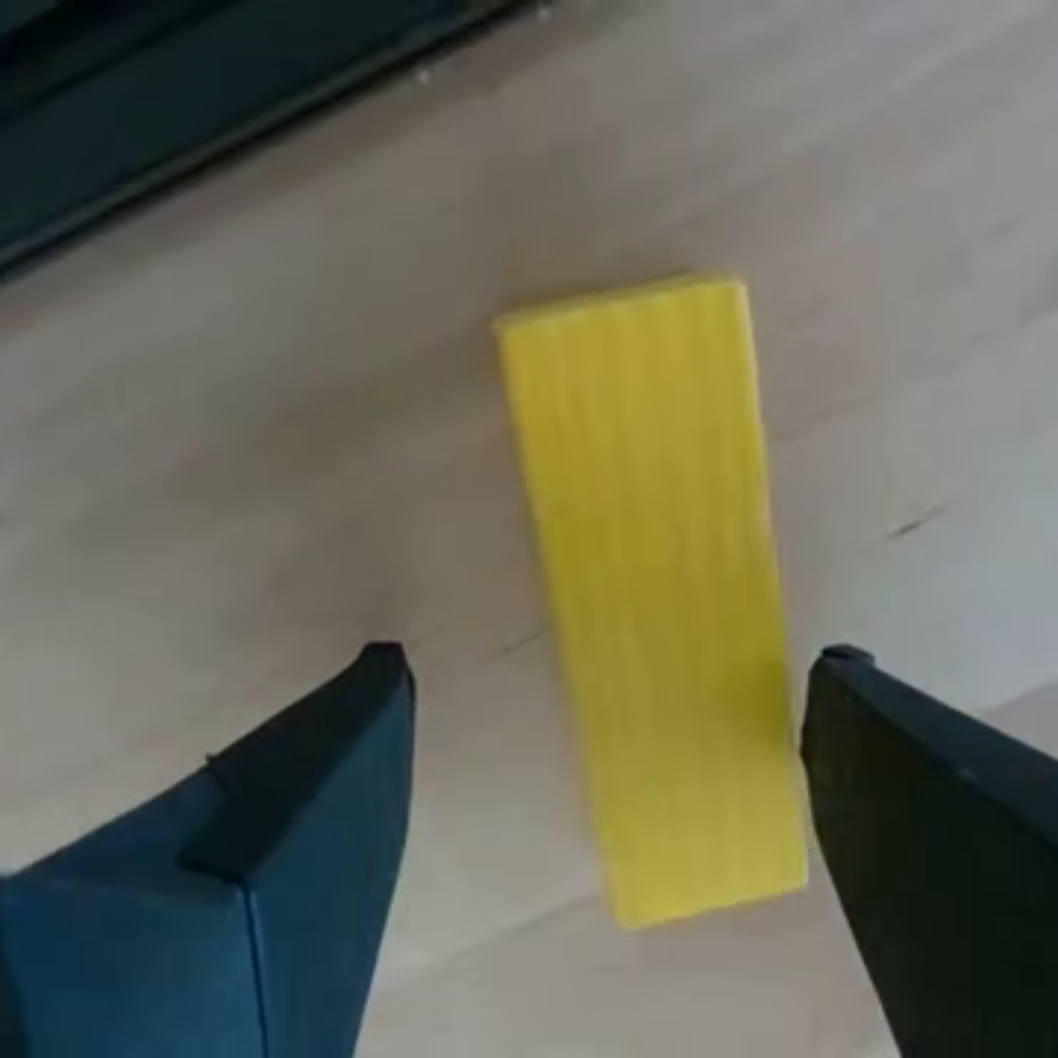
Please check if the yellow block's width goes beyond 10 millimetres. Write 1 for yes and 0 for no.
1
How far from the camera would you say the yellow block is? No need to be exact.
100 millimetres.
